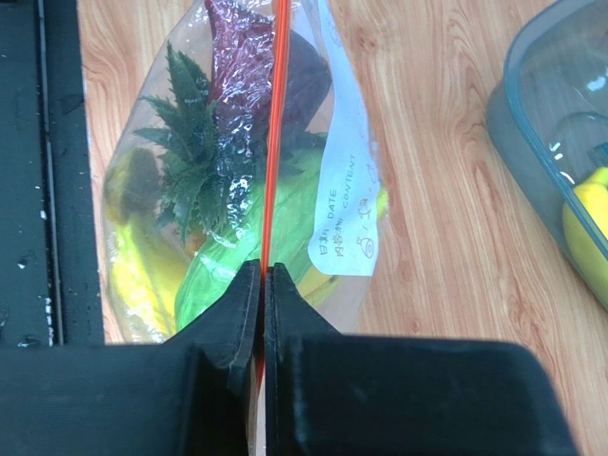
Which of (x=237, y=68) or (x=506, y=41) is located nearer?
(x=237, y=68)

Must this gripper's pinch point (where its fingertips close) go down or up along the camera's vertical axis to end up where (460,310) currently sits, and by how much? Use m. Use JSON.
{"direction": "down", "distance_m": 0.057}

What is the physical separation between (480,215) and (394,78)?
0.156 m

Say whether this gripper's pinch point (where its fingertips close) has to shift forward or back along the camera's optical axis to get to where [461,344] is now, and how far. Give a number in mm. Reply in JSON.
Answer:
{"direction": "back", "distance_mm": 113}

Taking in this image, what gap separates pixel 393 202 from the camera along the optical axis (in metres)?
0.387

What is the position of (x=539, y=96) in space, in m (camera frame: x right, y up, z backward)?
(0.239, 0.134, -0.441)

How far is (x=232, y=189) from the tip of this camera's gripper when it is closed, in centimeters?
3.7

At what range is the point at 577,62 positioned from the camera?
0.458 metres

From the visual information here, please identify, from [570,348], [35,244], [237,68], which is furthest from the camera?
[570,348]

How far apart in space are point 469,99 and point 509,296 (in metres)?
0.195

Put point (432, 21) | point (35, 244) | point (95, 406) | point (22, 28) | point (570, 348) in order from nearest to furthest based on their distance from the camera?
1. point (95, 406)
2. point (35, 244)
3. point (22, 28)
4. point (570, 348)
5. point (432, 21)

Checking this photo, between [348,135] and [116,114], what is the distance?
25.7 cm

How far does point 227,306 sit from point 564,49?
50.7 cm

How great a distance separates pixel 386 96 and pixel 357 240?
0.841 ft

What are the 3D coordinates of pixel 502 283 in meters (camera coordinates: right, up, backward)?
(0.180, -0.051, -0.393)

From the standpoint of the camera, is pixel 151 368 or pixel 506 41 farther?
pixel 506 41

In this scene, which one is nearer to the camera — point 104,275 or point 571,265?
point 104,275

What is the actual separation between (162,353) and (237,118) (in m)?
0.141

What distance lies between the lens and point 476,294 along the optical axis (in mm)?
386

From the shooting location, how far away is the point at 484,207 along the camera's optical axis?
1.327 ft

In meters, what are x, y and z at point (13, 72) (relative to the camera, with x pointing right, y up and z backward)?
(-0.259, 0.139, -0.336)

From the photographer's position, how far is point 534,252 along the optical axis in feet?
1.332

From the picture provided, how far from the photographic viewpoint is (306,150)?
17.2cm

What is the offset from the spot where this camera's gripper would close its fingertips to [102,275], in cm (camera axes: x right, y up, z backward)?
(-14.7, -2.2, -16.7)

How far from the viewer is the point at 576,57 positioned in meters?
0.459

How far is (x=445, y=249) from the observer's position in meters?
0.388

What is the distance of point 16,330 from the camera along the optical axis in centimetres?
29.9
